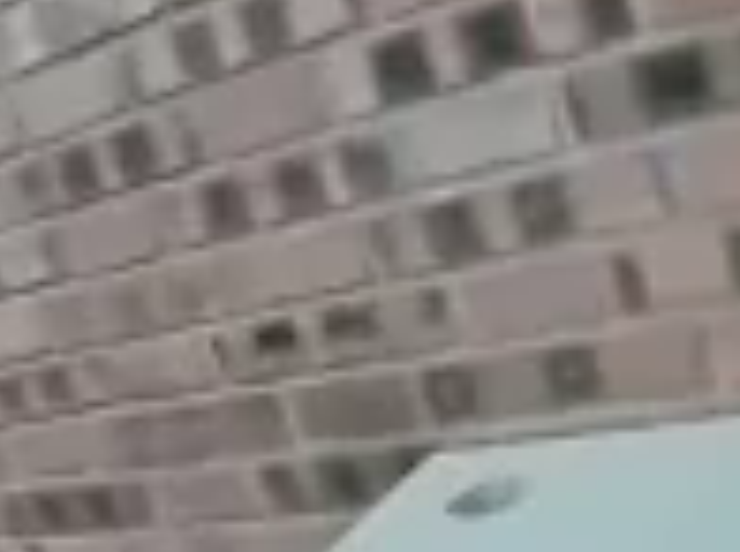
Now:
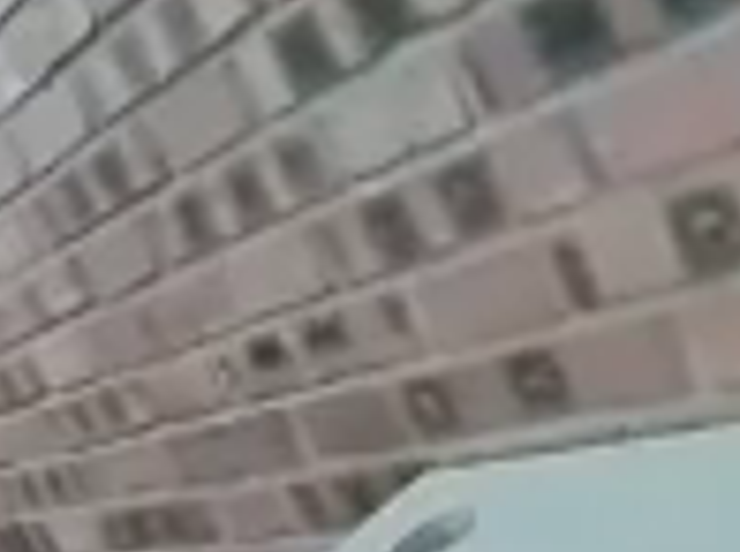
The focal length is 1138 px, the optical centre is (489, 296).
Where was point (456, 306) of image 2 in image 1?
[503, 303]
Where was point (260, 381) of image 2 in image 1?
[257, 364]
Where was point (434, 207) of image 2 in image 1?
[502, 216]
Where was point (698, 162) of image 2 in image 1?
out of view
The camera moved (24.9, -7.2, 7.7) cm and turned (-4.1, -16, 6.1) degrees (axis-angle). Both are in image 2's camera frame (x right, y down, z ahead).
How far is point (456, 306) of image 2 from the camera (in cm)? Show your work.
Same point in image 1: (503, 303)
Lens distortion: small
Corrected for the turn = (503, 303) rotated by (4.1, 16, -6.1) degrees = (827, 200)
Disparity in x = 827 − 456 = 371 px
Pixels from centre = 827 − 489 = 338 px
Depth = (focal length × move right − pixels from centre × move ahead) / disparity = (1138 × 24.9 − 338 × 7.7) / 371 = (28336.2 − 2602.6) / 371 = 25733.6 / 371 = 69.4 cm
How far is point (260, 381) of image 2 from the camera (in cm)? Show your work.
Same point in image 1: (257, 364)
Lens distortion: small
Corrected for the turn = (257, 364) rotated by (4.1, 16, -6.1) degrees = (582, 289)
Disparity in x = 582 − 260 = 322 px
Pixels from centre = 582 − 489 = 93 px
Depth = (focal length × move right − pixels from centre × move ahead) / disparity = (1138 × 24.9 − 93 × 7.7) / 322 = (28336.2 − 716.1) / 322 = 27620.1 / 322 = 85.8 cm
